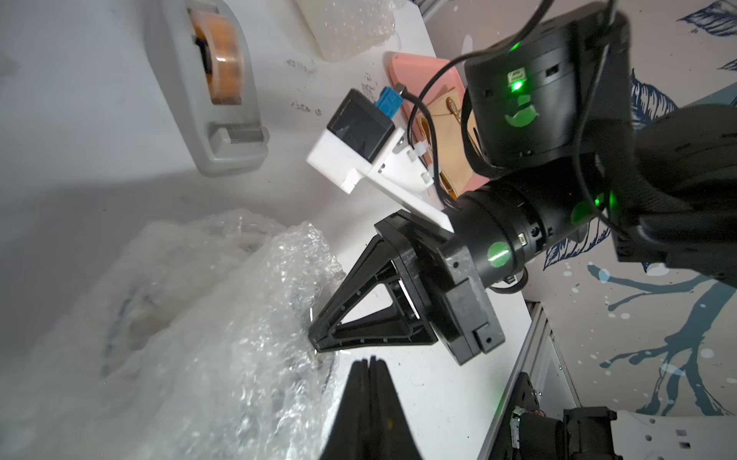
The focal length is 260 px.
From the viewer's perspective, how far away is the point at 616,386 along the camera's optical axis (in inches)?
22.78

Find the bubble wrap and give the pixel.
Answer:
(223, 338)

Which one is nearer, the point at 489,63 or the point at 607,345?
the point at 489,63

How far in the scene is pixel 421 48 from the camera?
53.0 centimetres

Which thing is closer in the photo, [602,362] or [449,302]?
[449,302]

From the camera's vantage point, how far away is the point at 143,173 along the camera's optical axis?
0.578 feet

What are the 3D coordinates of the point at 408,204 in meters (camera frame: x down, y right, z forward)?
(-0.011, 0.023, 0.145)

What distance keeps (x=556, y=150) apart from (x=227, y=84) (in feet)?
0.704

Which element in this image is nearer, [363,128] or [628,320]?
[363,128]

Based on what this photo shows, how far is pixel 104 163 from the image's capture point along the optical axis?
0.538ft

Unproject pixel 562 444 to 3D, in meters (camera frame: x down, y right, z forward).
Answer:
(0.282, 0.268, 0.352)

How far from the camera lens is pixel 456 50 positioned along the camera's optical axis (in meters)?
0.606

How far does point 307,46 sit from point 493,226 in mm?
296

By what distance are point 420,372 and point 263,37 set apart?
394mm

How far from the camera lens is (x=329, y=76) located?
0.325 m

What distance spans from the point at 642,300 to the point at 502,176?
600 mm

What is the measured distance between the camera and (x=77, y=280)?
0.475 ft

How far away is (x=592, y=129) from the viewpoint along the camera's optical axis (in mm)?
132
